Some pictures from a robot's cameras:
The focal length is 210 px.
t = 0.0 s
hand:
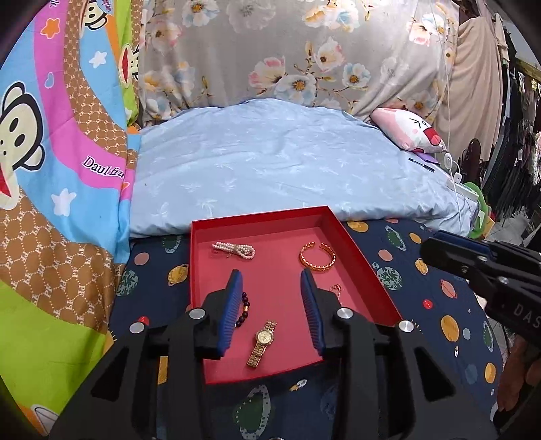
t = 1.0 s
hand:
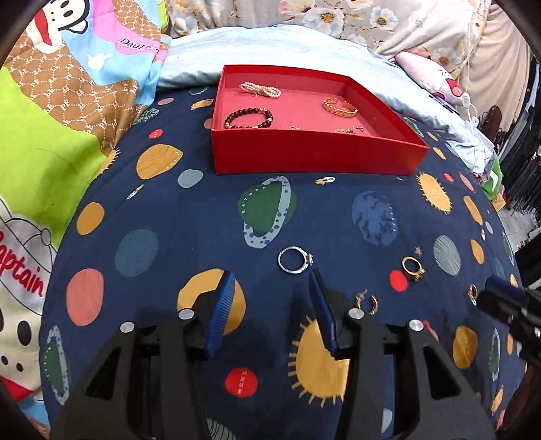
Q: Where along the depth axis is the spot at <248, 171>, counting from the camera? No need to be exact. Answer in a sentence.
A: The camera sees the spot at <248, 171> at a depth of 7 in.
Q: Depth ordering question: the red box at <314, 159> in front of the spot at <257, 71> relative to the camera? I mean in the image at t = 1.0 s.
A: yes
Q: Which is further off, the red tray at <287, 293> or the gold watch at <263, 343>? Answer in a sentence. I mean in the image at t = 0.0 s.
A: From the camera's viewpoint, the farther of the red tray at <287, 293> and the gold watch at <263, 343> is the red tray.
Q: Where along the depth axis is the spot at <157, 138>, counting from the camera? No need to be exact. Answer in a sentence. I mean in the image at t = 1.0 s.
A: The scene depth at the spot at <157, 138> is 9 in.
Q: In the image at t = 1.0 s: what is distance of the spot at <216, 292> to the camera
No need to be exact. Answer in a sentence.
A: The camera sees the spot at <216, 292> at a depth of 4 in.
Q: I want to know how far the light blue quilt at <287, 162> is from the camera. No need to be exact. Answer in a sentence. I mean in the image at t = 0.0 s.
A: The light blue quilt at <287, 162> lies at roughly 20 in from the camera.
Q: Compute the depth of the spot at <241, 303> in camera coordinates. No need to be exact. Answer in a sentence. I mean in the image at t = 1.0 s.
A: From where the picture was taken, the spot at <241, 303> is about 5 in away.
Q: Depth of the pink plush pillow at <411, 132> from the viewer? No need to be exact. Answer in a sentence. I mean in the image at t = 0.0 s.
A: Looking through the camera, the pink plush pillow at <411, 132> is about 31 in away.
